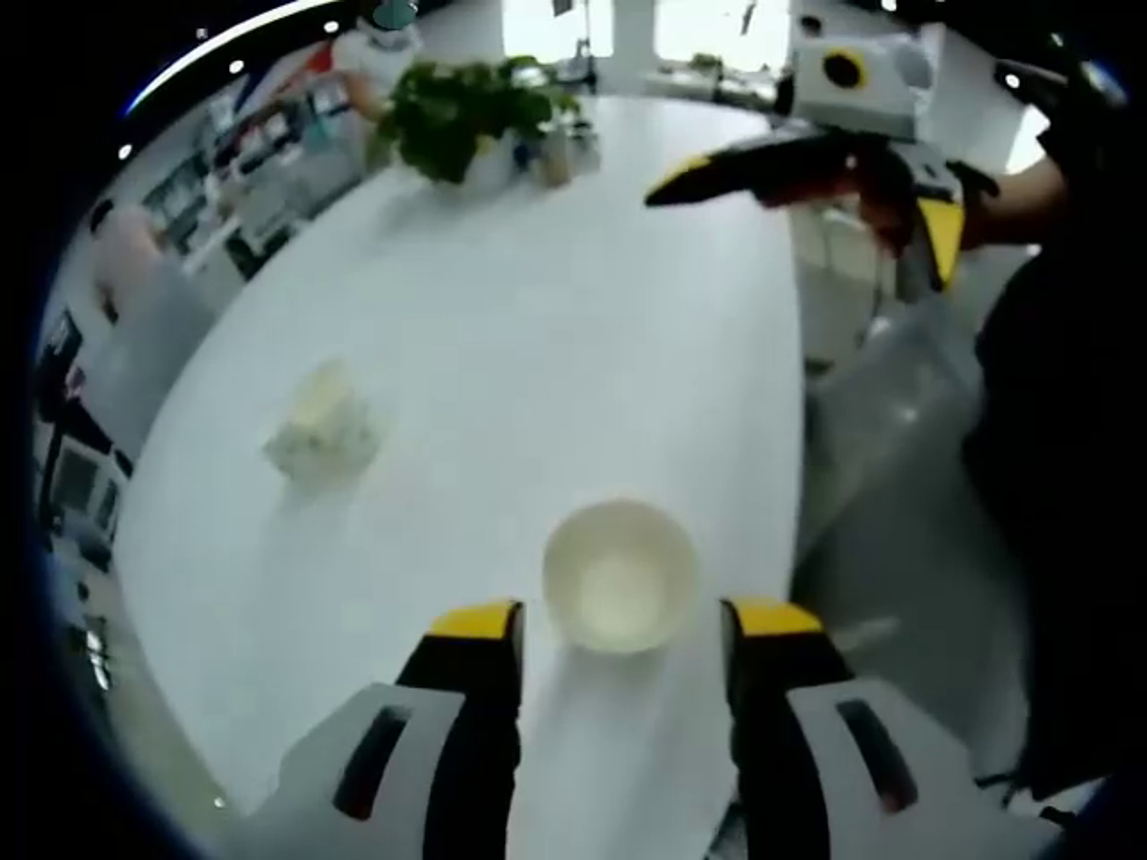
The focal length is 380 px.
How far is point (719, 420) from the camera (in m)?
0.325
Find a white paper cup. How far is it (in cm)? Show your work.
Position in the image: (619, 574)
Endpoints: (543, 577), (698, 577)
Size in the image = 698 − 543 = 155 px
Real size ≈ 6.9 cm
Distance = focal length × real size / size in the image = 380 × 6.9 / 155 = 16.9 cm
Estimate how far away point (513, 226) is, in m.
0.510
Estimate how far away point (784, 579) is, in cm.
25.3
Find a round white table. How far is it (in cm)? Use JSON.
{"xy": [538, 323], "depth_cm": 39.0}
